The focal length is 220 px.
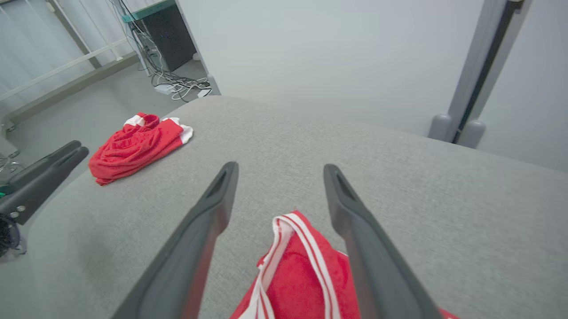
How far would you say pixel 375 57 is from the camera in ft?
1.768

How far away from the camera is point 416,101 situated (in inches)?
21.42

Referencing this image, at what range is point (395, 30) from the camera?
0.476 meters

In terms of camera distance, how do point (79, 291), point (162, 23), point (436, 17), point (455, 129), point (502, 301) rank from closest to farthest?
point (502, 301)
point (79, 291)
point (436, 17)
point (455, 129)
point (162, 23)

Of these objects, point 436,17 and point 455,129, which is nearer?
point 436,17

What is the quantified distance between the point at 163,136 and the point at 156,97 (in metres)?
1.548

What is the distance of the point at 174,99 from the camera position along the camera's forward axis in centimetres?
158.8

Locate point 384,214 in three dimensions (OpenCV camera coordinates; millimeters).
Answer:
(112, 63, 237)

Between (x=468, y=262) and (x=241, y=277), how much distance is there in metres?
0.214

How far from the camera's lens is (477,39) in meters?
0.402

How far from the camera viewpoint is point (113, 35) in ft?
7.171

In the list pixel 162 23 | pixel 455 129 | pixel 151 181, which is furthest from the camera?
pixel 162 23

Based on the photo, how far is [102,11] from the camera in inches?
81.46

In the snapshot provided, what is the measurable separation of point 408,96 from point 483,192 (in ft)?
1.247

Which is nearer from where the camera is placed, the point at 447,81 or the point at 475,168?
the point at 475,168

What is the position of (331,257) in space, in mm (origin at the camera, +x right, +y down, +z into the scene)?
(43, 89, 190)

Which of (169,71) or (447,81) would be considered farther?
(169,71)

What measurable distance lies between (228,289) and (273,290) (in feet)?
0.191

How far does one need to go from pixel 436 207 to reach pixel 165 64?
6.920ft

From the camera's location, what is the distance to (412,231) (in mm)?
218

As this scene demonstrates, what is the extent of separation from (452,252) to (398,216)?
0.055 metres

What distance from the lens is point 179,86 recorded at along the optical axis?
5.685ft

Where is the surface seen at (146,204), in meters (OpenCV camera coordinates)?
(-0.207, 0.071, 0.323)
